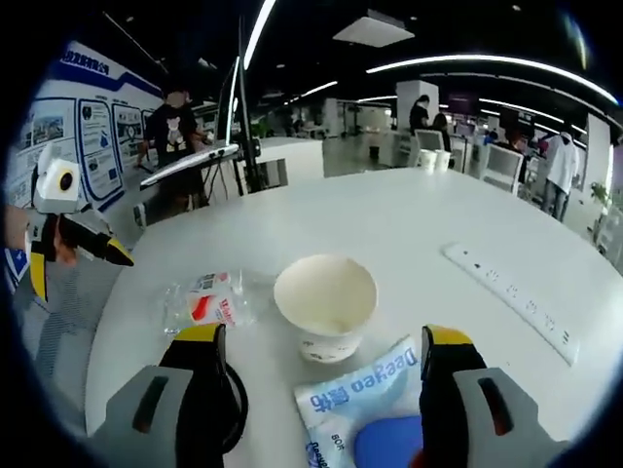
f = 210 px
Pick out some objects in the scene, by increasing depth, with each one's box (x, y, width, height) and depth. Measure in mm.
1. clear plastic wrapper: [163, 270, 112, 65], 166 mm
2. computer monitor: [214, 59, 24, 85], 452 mm
3. white paper cup: [419, 149, 18, 24], 674 mm
4. white paper cup: [435, 150, 16, 22], 701 mm
5. computer monitor: [447, 92, 31, 23], 1966 mm
6. computer monitor: [415, 130, 29, 20], 2124 mm
7. white chair: [408, 130, 36, 37], 2146 mm
8. computer monitor: [456, 122, 19, 15], 2232 mm

